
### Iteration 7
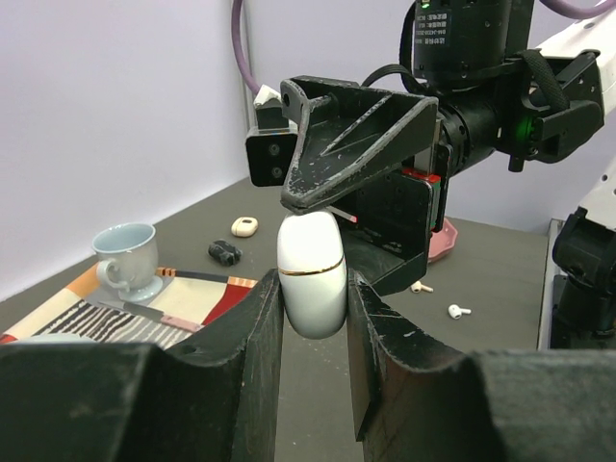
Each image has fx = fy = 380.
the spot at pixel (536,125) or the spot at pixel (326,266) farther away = spot at pixel (536,125)
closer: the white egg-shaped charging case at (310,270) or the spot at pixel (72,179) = white egg-shaped charging case at (310,270)
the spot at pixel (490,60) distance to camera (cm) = 22.2
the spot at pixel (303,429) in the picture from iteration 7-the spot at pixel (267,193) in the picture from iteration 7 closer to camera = spot at pixel (303,429) in the picture from iteration 7

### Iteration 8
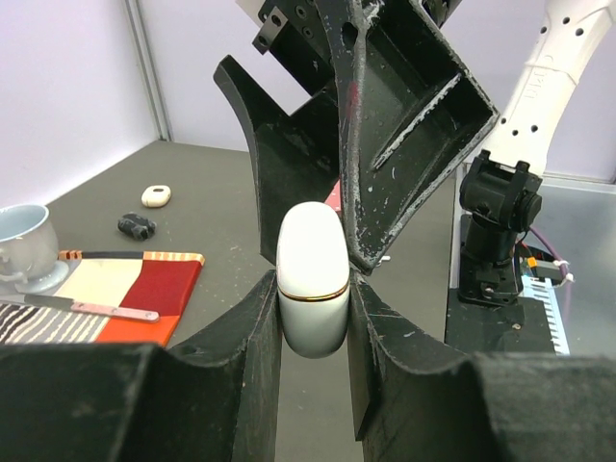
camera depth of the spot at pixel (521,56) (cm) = 65.4
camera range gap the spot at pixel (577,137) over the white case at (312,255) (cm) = 57.5
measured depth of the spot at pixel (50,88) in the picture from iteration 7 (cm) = 59.0

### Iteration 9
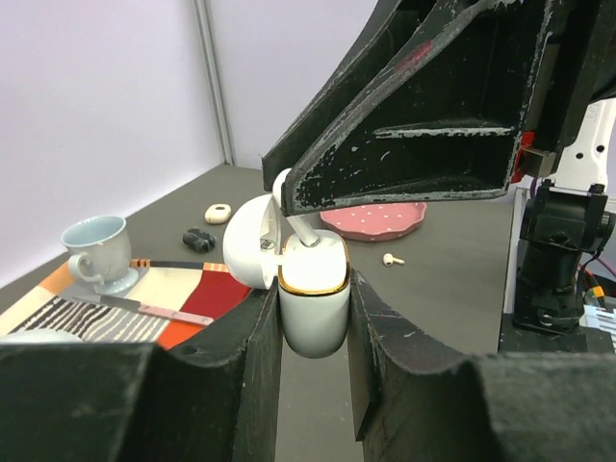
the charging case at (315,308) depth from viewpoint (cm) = 10.9
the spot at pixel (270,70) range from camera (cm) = 87.8
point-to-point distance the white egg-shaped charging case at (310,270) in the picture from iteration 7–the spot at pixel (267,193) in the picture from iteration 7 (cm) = 79.9
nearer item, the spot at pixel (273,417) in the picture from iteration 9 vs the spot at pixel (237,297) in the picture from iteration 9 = spot at pixel (273,417) in the picture from iteration 9

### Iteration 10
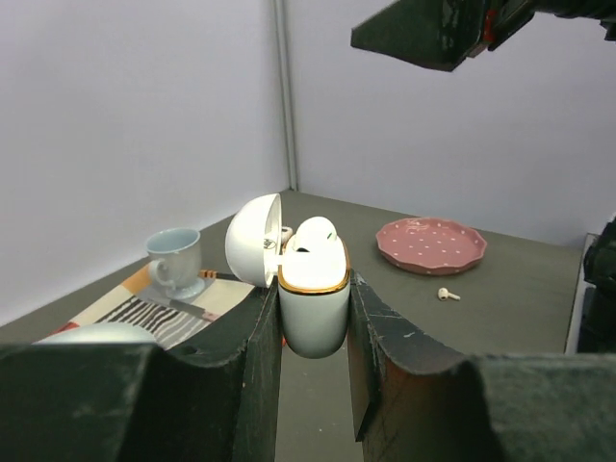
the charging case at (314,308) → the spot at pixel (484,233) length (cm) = 73.8
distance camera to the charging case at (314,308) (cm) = 10.9

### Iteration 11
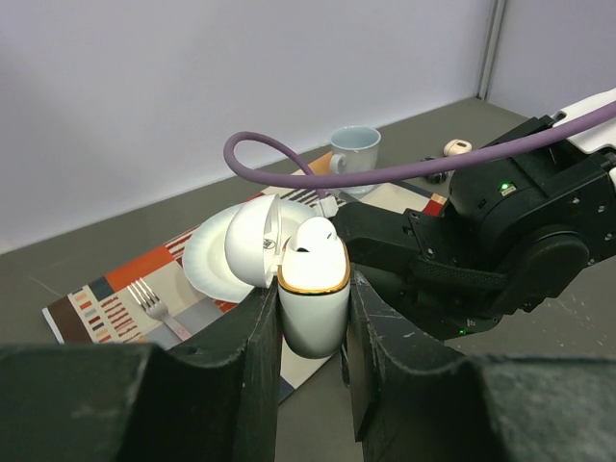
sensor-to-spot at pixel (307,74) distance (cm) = 74.5
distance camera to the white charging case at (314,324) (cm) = 11.1
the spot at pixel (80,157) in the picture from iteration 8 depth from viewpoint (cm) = 76.4
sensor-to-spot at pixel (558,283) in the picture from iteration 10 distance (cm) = 59.2
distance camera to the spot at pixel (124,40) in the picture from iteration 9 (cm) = 73.2
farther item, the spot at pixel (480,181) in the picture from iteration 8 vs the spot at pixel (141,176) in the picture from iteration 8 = spot at pixel (141,176) in the picture from iteration 8
